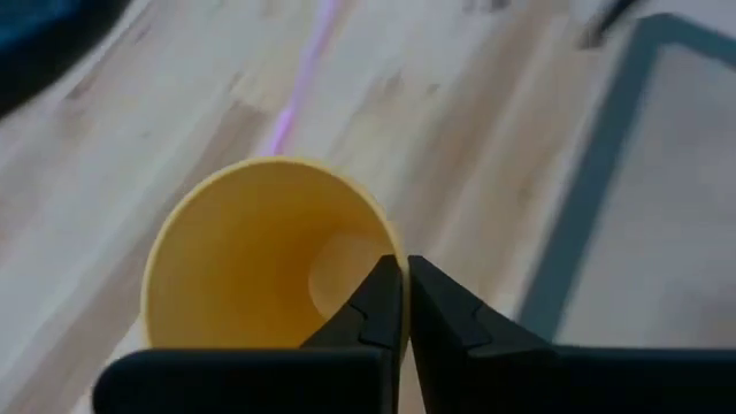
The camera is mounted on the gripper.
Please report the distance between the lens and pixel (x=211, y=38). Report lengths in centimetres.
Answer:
Approximately 26.6 cm.
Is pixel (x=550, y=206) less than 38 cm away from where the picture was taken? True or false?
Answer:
True.
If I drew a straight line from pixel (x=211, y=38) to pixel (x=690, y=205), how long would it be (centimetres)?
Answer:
Approximately 34.6 cm.
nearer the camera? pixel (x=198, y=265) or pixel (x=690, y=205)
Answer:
Pixel (x=198, y=265).
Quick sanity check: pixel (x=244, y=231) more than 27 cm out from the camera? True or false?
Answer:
False.
